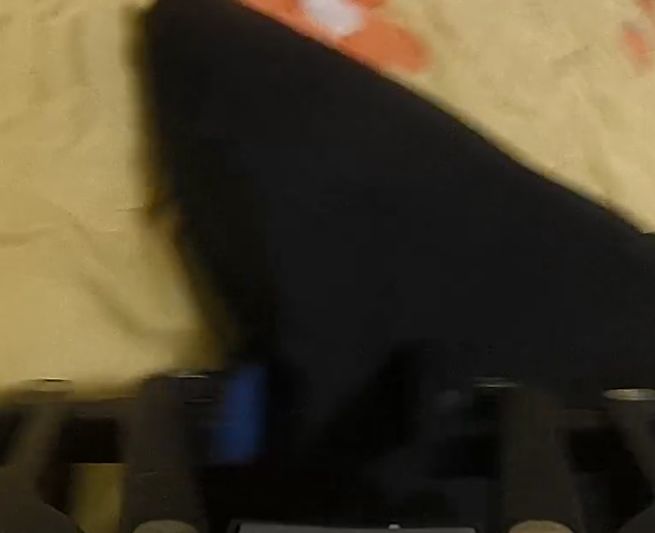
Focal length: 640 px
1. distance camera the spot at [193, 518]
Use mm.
68 mm
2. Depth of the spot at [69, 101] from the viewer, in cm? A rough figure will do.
16 cm
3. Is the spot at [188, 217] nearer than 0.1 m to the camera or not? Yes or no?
No
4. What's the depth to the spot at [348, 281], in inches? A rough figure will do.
7 in
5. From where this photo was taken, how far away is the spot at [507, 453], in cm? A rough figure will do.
8 cm
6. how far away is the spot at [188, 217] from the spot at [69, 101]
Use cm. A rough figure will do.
5 cm
